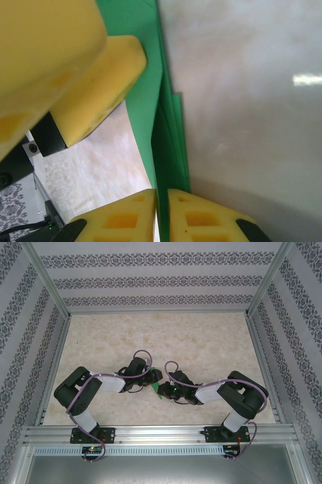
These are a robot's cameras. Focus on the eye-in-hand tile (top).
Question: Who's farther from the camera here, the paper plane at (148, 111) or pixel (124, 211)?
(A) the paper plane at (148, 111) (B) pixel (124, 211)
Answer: A

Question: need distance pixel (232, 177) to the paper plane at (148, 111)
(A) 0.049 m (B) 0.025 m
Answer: A

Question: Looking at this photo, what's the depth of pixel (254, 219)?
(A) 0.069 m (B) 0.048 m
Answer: A

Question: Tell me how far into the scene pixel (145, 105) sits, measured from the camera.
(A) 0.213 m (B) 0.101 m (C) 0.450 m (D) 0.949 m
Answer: B

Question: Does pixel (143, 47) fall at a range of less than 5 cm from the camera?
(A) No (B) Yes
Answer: A

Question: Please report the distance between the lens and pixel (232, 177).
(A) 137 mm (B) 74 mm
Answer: B

